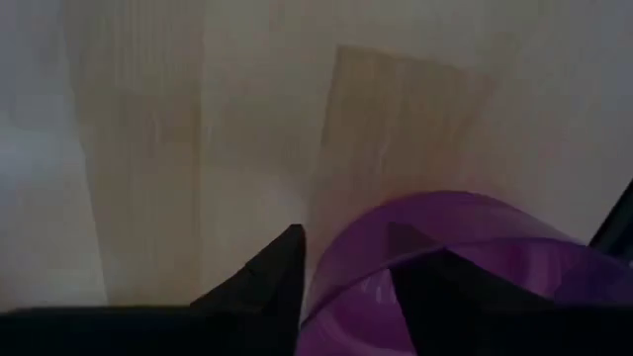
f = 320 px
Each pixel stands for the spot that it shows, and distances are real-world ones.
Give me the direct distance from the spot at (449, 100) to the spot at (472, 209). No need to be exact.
Around 47 mm
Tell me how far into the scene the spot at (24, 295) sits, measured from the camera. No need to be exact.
Around 160 mm
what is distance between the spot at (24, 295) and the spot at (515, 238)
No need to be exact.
Around 234 mm
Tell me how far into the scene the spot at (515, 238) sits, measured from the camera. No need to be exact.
Around 130 mm
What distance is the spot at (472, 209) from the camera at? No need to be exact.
Around 132 mm
